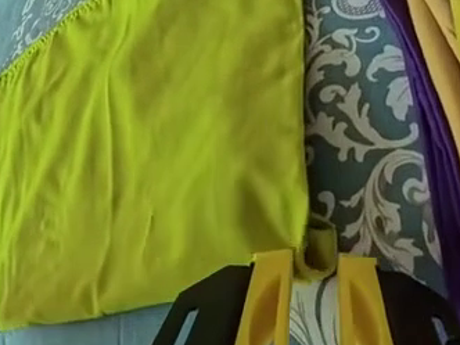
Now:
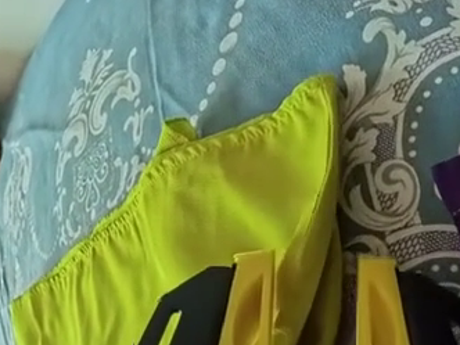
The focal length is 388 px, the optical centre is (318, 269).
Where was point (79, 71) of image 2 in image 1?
out of view
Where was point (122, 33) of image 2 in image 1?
out of view
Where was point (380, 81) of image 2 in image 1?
out of view
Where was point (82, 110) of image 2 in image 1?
out of view
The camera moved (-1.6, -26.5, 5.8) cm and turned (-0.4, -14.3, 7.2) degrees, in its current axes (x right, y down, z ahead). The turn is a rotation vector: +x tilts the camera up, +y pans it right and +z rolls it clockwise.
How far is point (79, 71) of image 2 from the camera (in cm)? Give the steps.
Same point in image 1: out of view, so can't triangulate
Estimated depth ≈ 53.6 cm
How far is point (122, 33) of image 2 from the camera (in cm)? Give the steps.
Same point in image 1: out of view, so can't triangulate
Estimated depth ≈ 45.1 cm
